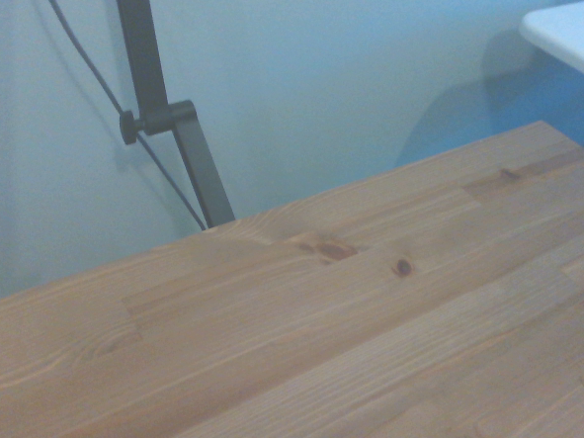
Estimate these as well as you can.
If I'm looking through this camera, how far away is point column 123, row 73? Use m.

about 0.715 metres

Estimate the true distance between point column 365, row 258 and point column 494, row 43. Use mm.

about 692 millimetres

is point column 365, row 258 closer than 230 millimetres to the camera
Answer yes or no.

no

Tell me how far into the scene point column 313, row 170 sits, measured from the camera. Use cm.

about 101.6 centimetres

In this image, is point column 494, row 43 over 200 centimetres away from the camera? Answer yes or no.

no

